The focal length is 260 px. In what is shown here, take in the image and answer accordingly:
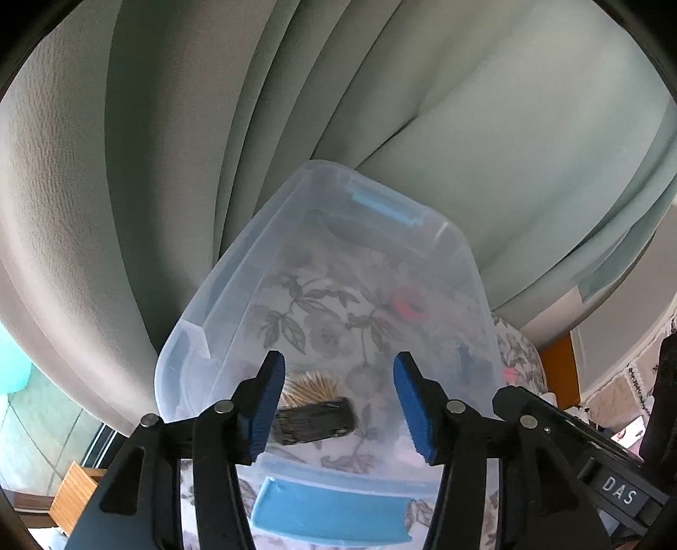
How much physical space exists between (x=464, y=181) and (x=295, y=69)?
0.878 feet

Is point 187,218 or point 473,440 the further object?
point 187,218

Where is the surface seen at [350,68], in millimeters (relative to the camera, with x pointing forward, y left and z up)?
(231, -18, 270)

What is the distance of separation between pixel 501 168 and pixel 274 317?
37.5 centimetres

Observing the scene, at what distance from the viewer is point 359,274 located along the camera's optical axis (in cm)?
41.4

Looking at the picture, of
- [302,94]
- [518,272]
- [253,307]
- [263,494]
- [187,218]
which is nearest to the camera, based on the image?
[263,494]

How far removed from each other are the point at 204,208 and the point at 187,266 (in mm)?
53

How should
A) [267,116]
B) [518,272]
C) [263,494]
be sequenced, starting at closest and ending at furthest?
[263,494]
[267,116]
[518,272]

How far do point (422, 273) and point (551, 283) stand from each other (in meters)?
0.320

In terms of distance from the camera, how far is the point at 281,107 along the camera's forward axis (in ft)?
0.671

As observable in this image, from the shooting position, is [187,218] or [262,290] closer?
[187,218]

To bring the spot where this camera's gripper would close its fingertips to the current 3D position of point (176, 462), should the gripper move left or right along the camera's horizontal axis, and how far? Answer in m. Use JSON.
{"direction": "left", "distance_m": 0.054}

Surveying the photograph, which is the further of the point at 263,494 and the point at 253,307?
the point at 253,307

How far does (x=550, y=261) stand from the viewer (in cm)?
35.4

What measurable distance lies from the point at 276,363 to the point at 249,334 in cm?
20.7

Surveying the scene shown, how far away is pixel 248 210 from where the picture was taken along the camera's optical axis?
0.288m

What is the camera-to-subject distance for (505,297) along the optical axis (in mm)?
459

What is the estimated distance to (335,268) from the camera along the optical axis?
1.321 feet

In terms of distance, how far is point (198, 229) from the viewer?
0.158 metres

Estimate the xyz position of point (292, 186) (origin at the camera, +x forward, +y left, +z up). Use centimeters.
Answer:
(22.4, 4.0, 9.5)

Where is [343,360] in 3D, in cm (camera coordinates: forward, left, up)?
(32.2, -1.0, -8.8)

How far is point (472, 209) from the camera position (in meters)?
0.352

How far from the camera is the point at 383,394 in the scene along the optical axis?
309mm

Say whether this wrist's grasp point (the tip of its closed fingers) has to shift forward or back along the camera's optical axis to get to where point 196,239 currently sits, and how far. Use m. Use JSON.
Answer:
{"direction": "forward", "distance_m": 0.032}

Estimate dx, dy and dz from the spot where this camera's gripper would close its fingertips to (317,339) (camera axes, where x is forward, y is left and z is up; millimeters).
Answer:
(198, 23, -27)

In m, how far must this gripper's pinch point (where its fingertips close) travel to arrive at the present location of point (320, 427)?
0.153

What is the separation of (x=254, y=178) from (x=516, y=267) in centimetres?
45.0
